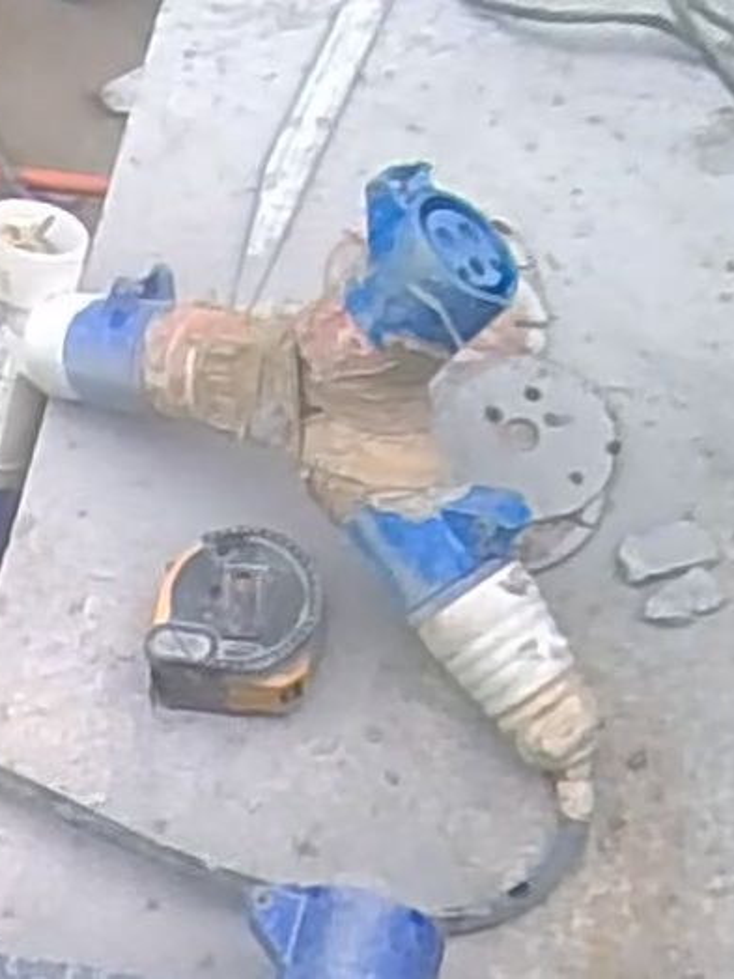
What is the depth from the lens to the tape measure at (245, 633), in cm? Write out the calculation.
Edge pixels: (237, 526), (237, 716)
Real span across the line of sight ≈ 7.8 cm
Span in the image = 716 - 526 = 190 px
Focal length ≈ 1460 px
Distance = focal length · real span / span in the image = 1460 · 7.8 / 190 = 59.9 cm
